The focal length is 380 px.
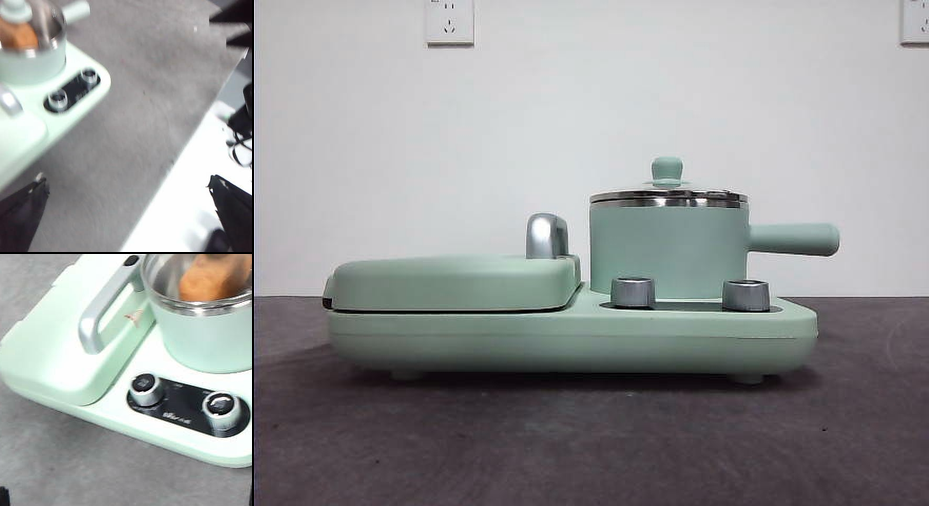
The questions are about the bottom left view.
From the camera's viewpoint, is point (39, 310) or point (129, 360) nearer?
point (129, 360)

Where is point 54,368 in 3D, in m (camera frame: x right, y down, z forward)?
(-0.082, -0.013, 0.437)

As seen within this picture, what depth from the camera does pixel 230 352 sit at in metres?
0.373

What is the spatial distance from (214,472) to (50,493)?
0.186 meters

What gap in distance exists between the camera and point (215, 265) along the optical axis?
14.72 inches

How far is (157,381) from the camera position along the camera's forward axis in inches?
15.53

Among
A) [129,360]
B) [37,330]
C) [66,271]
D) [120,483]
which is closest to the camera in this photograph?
[120,483]

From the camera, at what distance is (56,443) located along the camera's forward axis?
47.3 cm

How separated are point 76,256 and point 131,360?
408 millimetres

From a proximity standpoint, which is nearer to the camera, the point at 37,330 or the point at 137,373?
the point at 137,373

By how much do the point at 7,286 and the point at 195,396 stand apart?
0.540 metres

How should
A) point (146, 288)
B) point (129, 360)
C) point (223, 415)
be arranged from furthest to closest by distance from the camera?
point (129, 360), point (146, 288), point (223, 415)

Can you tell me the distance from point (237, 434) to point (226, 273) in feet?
0.507

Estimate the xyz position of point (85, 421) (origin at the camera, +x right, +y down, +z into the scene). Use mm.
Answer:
(-52, 53, 482)

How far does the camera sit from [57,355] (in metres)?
0.449

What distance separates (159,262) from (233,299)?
112 millimetres

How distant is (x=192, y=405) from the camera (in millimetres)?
381

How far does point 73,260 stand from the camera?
76.6cm

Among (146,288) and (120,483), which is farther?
(120,483)

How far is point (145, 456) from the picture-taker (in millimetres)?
422

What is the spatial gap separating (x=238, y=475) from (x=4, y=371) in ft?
0.990

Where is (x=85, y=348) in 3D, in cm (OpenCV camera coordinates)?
(-4.5, -3.5, 42.6)

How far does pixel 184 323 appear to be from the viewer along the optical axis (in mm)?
365
